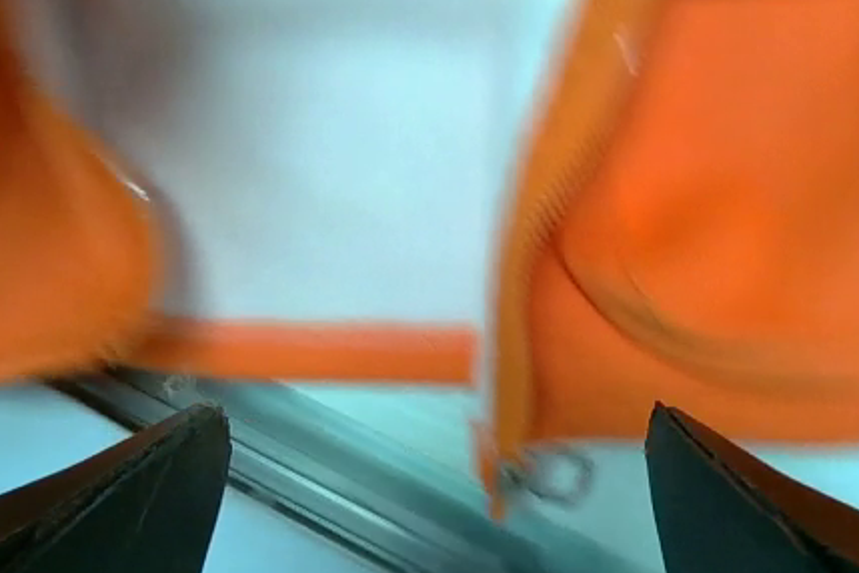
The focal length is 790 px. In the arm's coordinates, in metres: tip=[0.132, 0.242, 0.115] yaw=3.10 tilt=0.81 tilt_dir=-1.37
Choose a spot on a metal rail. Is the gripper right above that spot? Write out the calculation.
Metal rail: at (411, 537)
Going straight down, the gripper lands at: (518, 366)
Error right in the image ≈ -0.038 m
Error up in the image ≈ -0.061 m
Image right, in the arm's axes = (cos(yaw), sin(yaw)) = (cos(3.10), sin(3.10)) = (-0.999, 0.042)
Image up, in the arm's axes = (-sin(yaw), cos(yaw)) = (-0.042, -0.999)
Move = error right × image right + error up × image up = -0.038 × (-0.999, 0.042) + (-0.061) × (-0.042, -0.999) = (0.041, 0.059) m
New position = tip + move = (0.132, 0.242) + (0.041, 0.059) = (0.173, 0.301) m
Distance to move = √(0.041² + 0.059²) = 0.072 m
Lined up (within 0.02 m)? 0.072 ≥ 0.02, so no
